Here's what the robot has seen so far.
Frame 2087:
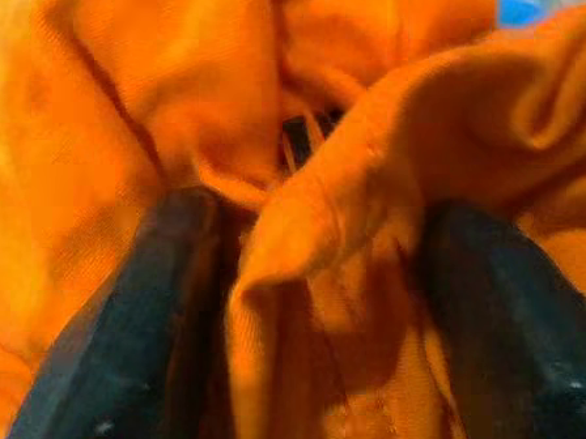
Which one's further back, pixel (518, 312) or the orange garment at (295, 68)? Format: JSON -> {"answer": "orange garment at (295, 68)"}
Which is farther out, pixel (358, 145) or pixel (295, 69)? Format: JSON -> {"answer": "pixel (295, 69)"}
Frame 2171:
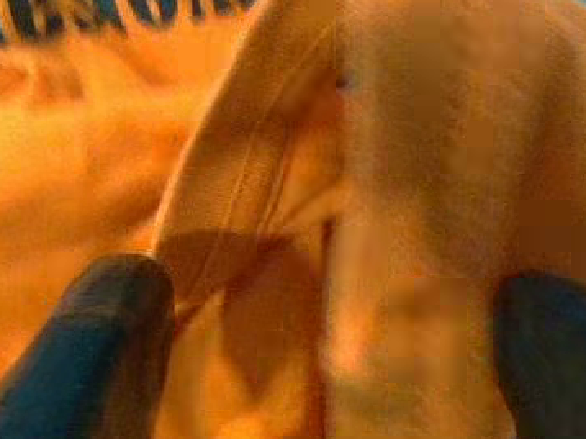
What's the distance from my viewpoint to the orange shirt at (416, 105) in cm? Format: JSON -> {"answer_cm": 8.7}
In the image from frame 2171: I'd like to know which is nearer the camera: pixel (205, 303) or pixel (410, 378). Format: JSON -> {"answer": "pixel (410, 378)"}
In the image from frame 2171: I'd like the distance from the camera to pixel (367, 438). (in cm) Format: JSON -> {"answer_cm": 9.5}
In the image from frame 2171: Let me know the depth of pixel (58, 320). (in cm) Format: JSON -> {"answer_cm": 7.6}
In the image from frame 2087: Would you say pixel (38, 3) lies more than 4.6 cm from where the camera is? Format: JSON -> {"answer": true}
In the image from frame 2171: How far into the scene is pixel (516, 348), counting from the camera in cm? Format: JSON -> {"answer_cm": 8.9}
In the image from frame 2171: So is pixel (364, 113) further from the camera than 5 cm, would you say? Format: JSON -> {"answer": true}
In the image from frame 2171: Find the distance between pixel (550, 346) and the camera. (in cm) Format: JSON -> {"answer_cm": 8.1}
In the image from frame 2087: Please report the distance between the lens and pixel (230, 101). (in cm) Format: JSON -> {"answer_cm": 9.6}
